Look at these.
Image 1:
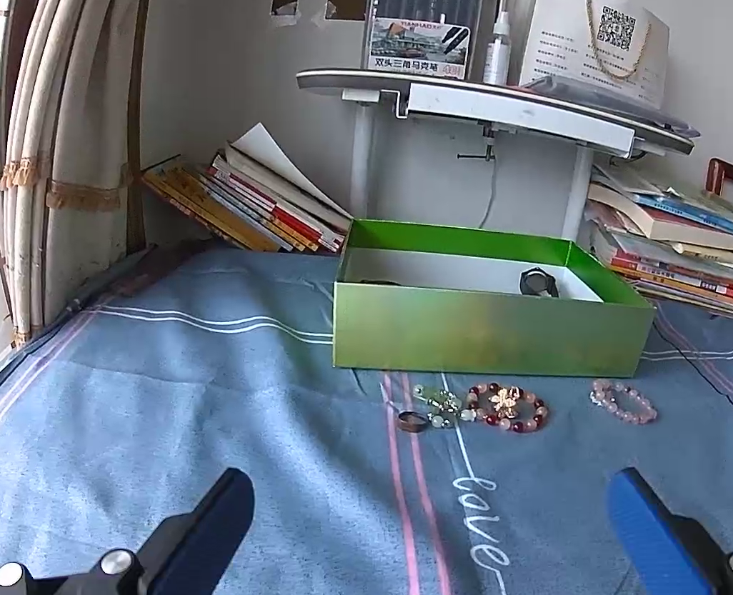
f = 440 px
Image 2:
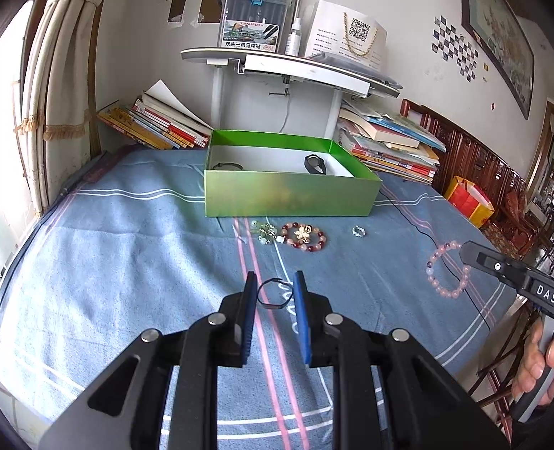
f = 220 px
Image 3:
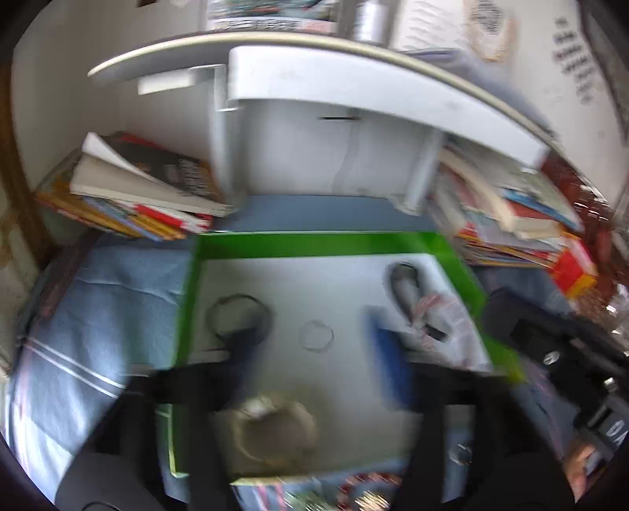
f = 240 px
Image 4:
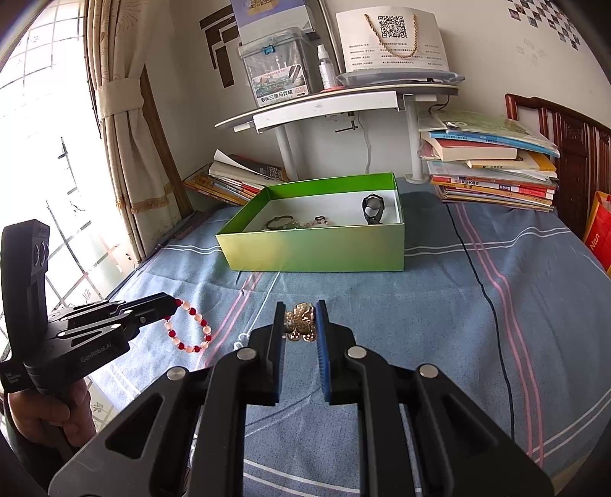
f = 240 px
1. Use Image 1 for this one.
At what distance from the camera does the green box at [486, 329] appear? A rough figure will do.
33 cm.
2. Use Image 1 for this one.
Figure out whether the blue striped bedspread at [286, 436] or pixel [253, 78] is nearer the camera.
The blue striped bedspread at [286, 436].
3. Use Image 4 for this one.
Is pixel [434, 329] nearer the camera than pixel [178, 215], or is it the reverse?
Pixel [434, 329].
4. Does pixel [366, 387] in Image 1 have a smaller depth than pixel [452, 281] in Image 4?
No.
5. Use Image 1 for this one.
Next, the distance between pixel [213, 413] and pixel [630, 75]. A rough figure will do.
67 cm.
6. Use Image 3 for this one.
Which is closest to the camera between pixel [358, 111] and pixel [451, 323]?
Pixel [451, 323].
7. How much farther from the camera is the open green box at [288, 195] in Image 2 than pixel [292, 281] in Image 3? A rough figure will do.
5 cm.
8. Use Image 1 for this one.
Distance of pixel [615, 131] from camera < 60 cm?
Yes.
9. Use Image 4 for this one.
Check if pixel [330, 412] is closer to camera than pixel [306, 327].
No.
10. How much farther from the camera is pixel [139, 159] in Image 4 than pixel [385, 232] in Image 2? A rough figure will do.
10 cm.
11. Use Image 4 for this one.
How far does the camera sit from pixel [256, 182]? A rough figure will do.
58 cm.
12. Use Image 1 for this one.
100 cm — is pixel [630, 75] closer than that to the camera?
Yes.
